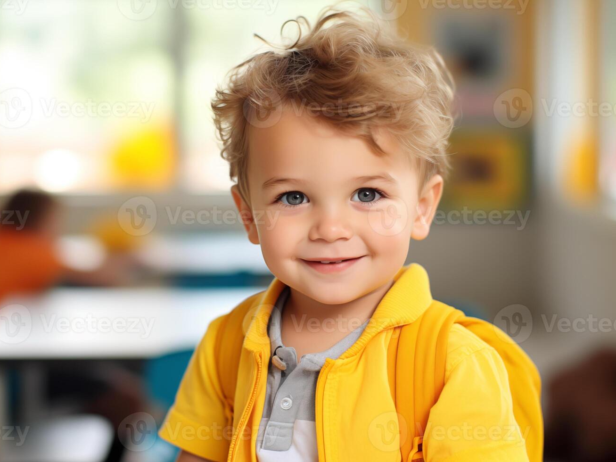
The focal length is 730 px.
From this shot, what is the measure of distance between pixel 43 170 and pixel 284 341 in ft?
16.6

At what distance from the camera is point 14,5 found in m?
5.50

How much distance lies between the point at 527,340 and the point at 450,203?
1.12 metres

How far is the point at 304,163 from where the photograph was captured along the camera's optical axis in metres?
0.77

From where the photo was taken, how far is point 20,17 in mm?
5432

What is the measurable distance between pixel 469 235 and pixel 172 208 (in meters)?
2.21

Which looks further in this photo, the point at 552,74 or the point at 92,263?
the point at 552,74

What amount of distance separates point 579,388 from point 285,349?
2.27 m

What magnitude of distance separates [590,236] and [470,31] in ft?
6.43

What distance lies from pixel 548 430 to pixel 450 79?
7.29 ft

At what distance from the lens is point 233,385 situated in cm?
90

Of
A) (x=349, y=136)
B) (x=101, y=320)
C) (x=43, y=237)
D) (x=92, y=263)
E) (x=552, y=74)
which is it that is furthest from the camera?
(x=552, y=74)

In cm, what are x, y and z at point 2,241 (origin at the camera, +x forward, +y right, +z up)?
(274, -115, -4)

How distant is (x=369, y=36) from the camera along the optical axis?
83 cm

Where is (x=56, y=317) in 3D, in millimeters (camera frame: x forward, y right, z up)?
(2285, -786, -272)

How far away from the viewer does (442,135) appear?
854mm

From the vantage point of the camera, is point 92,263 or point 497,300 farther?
point 497,300

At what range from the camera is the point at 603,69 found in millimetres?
3887

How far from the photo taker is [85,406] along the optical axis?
262cm

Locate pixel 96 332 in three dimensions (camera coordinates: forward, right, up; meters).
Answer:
(2.13, -0.62, -0.30)

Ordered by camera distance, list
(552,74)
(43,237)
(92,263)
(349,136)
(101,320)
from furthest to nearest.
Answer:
1. (552,74)
2. (92,263)
3. (43,237)
4. (101,320)
5. (349,136)

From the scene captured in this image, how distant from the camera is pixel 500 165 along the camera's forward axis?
5150 mm

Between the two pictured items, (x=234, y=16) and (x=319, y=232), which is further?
(x=234, y=16)
